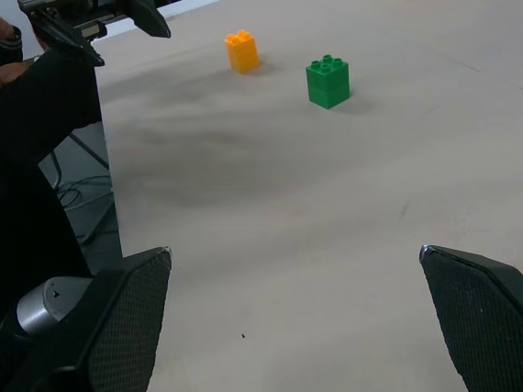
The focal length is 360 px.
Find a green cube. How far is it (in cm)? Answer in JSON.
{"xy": [328, 82], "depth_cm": 34.7}
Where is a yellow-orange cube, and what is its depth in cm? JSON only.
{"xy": [242, 51], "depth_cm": 44.7}
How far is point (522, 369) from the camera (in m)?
0.064
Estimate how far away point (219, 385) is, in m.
0.185
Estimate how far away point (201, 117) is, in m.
0.399
